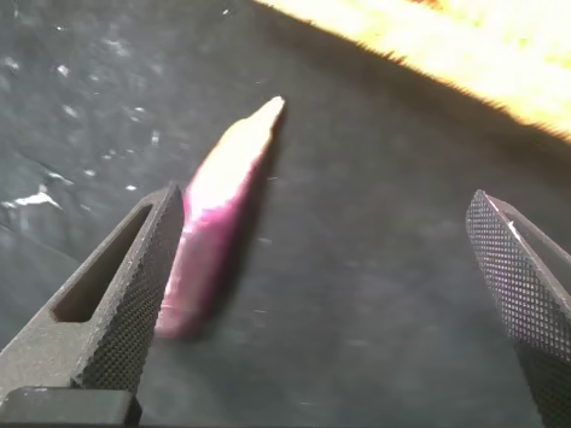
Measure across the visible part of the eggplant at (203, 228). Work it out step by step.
True size ~ 15.7 cm
Opposite edges: (164, 336), (245, 118)
Apparent size = sqrt((245 - 164)**2 + (336 - 118)**2) = 233 px
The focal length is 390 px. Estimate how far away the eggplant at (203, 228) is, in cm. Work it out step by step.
Distance = focal length * true size / apparent size = 390 * 15.7 / 233 = 26.3 cm
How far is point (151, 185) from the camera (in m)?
0.282
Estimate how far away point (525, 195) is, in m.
0.239
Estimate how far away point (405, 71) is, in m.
0.245
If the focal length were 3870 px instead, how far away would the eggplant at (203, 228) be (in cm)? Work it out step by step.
Distance = focal length * true size / apparent size = 3870 * 15.7 / 233 = 260.8 cm
